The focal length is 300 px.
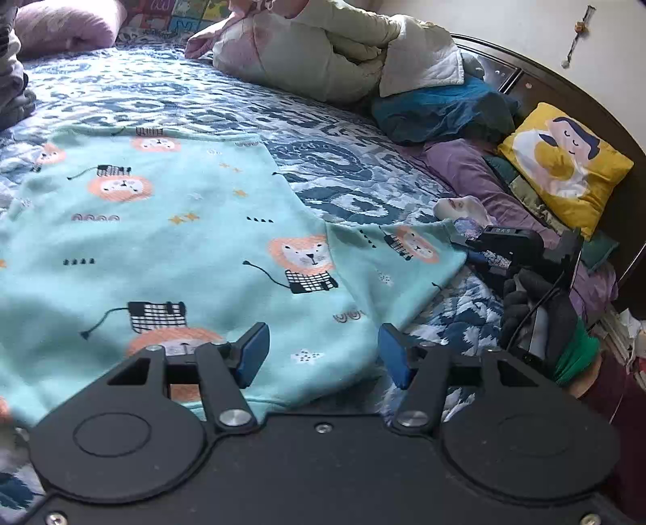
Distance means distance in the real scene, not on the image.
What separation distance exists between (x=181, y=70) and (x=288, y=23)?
0.347 meters

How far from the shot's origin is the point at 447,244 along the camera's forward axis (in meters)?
0.411

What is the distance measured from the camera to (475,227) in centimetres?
44.5

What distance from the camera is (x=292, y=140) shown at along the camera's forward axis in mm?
499

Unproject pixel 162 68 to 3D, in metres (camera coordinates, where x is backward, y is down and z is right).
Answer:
(-0.654, -0.559, -0.476)

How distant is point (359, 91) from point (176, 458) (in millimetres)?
1006

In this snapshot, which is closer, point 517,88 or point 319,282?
point 319,282

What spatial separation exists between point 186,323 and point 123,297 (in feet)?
0.153

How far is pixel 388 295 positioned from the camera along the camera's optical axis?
27.9cm

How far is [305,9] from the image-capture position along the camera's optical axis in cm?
58.4

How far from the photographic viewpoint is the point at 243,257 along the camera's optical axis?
9.29 inches

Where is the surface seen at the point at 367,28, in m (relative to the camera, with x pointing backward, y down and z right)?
(-0.708, -0.701, 0.128)

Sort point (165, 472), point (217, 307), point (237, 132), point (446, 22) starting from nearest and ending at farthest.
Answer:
point (165, 472)
point (217, 307)
point (237, 132)
point (446, 22)

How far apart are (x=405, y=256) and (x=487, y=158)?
56.5cm

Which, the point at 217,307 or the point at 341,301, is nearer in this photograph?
the point at 217,307

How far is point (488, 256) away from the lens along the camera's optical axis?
39.5 centimetres

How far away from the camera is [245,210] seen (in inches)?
11.30

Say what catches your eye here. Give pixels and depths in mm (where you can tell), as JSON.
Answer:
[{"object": "yellow cushion", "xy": [565, 161], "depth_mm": 582}, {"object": "teal cloth", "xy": [439, 108], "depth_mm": 755}, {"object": "bundled pale green comforter", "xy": [323, 53], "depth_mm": 716}, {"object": "purple cloth", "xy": [468, 173], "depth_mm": 649}, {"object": "dark headboard", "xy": [573, 89]}, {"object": "dark glove", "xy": [530, 295], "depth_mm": 286}]
